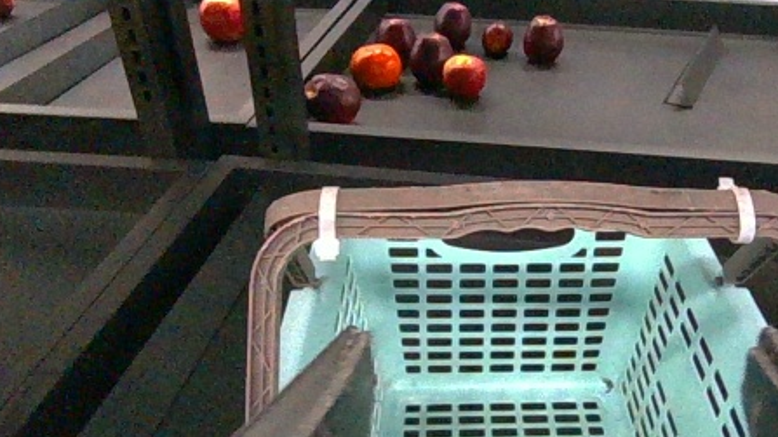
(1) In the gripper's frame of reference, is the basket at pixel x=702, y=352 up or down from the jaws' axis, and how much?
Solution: Down by 0.246 meters.
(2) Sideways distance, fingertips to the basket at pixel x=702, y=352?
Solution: Right by 0.130 meters.
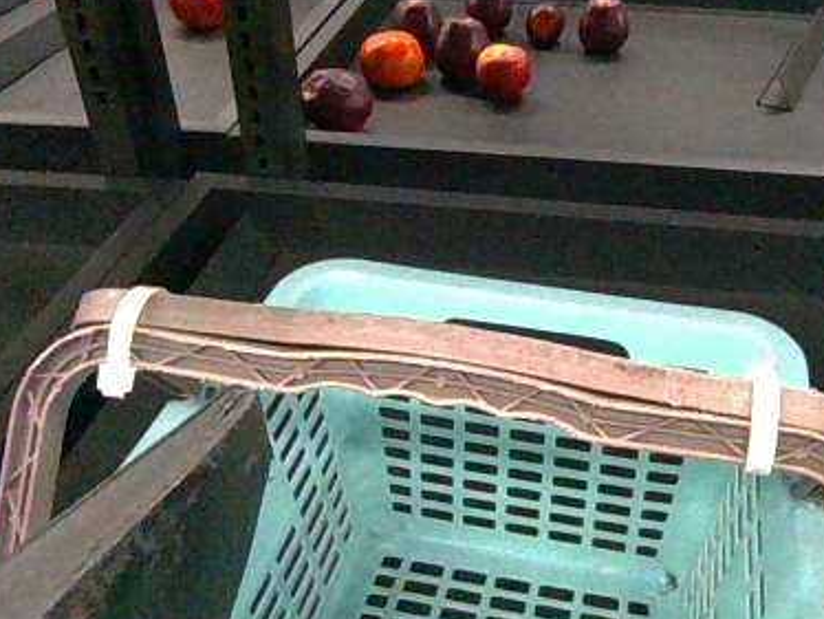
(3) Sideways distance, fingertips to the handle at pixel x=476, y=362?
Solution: Left by 0.028 meters.
